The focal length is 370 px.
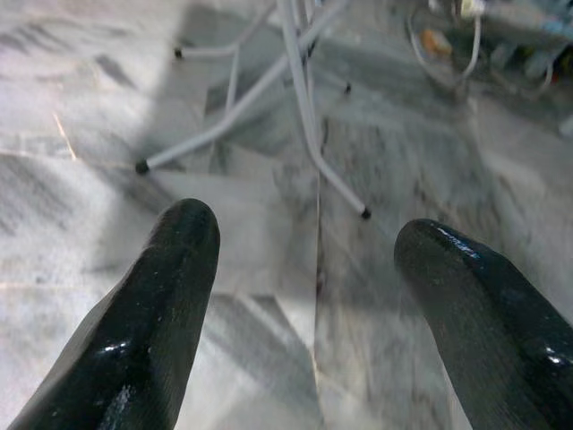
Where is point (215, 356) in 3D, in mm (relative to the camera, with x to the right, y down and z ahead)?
(-150, 281, 723)

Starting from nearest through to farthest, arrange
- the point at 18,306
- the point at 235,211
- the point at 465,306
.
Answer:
the point at 465,306 < the point at 18,306 < the point at 235,211

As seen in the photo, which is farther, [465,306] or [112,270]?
[112,270]

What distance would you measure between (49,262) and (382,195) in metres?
0.85

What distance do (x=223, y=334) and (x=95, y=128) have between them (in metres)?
0.62

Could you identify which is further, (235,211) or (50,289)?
(235,211)

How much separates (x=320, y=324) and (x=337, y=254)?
7.34 inches

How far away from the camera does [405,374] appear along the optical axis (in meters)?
0.81

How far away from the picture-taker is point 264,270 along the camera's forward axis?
85.1cm

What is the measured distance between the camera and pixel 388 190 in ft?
3.60

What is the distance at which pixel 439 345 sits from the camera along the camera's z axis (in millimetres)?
79

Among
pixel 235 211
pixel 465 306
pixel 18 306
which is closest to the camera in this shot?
pixel 465 306

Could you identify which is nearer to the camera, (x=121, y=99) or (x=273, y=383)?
(x=273, y=383)

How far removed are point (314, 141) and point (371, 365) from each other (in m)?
0.53

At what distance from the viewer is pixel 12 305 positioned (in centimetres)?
67.5

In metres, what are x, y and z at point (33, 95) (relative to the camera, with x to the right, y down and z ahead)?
(-0.671, -0.313, 0.941)

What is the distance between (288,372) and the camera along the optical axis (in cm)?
74.8

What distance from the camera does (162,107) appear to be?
103.3 centimetres

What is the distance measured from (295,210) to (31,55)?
85.9cm

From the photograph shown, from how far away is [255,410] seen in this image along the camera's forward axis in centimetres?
69.2

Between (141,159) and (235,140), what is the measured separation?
259 mm

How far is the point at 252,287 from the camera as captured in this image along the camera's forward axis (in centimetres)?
82.3

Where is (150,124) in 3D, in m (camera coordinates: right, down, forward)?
(-0.380, -0.246, 0.986)
